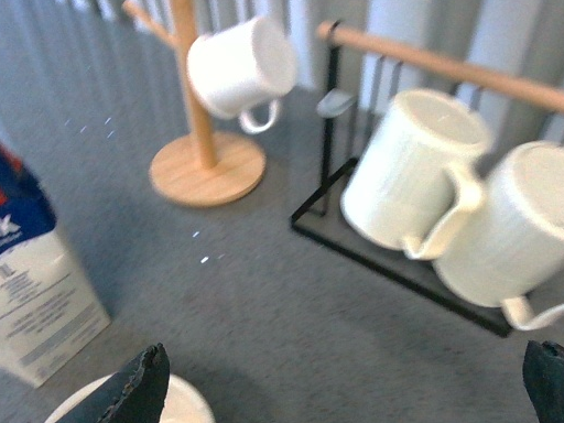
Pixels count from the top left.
the small white cup at column 414, row 188 left-right offset from the gripper axis - 2.9 inches right
the wooden mug tree at column 206, row 167 left-right offset from the gripper axis - 4.4 inches left
the wooden mug tree at column 206, row 167 forward distance from tips along the gripper's pointing direction - 16.0 inches
the small white cup at column 414, row 188 forward separation from the gripper tips along the gripper's pointing direction - 8.4 inches
